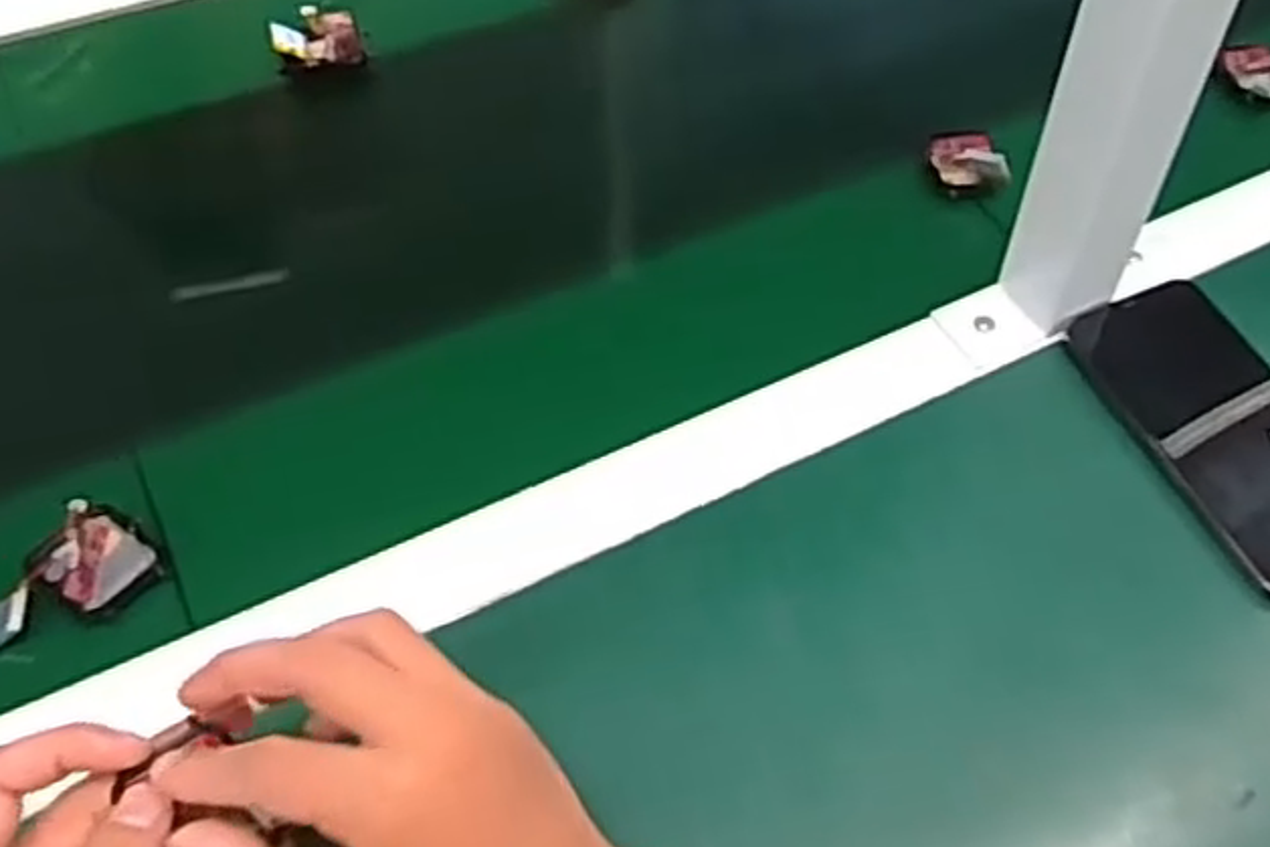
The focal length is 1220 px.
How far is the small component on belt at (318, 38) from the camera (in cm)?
66.2
